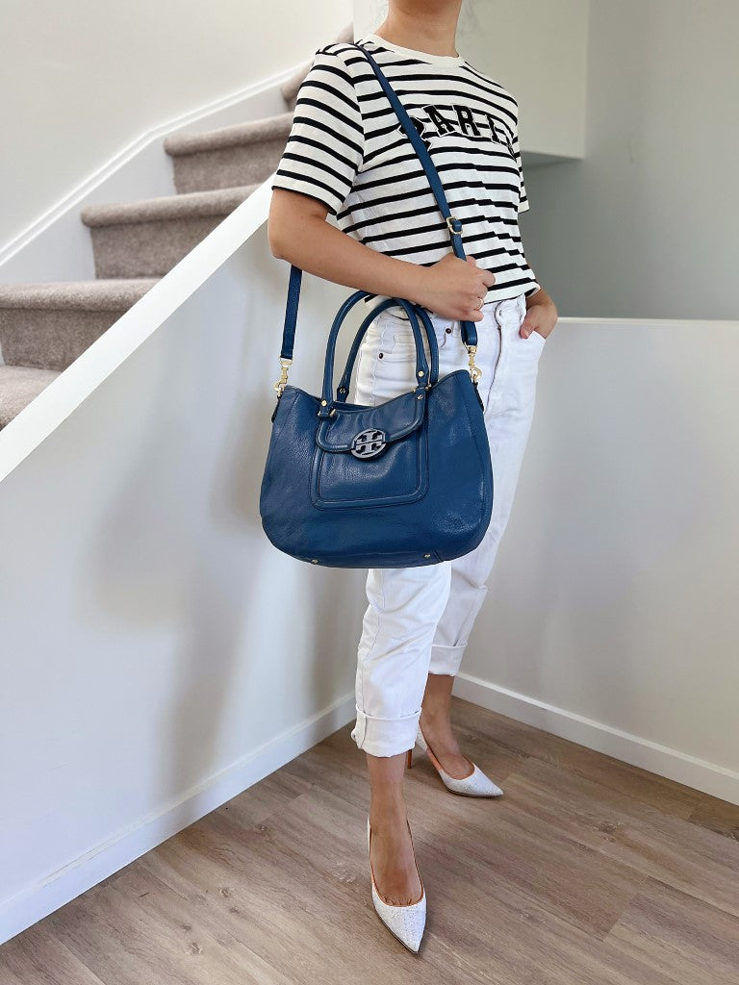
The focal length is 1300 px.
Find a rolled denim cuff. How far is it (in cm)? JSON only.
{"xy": [385, 733], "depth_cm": 210.9}
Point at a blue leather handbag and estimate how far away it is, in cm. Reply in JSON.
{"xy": [381, 446], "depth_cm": 190.7}
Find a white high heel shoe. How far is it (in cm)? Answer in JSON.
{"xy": [397, 912], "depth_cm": 207.6}
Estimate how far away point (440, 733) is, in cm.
247.2
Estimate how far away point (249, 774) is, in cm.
246.5
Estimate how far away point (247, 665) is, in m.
2.405
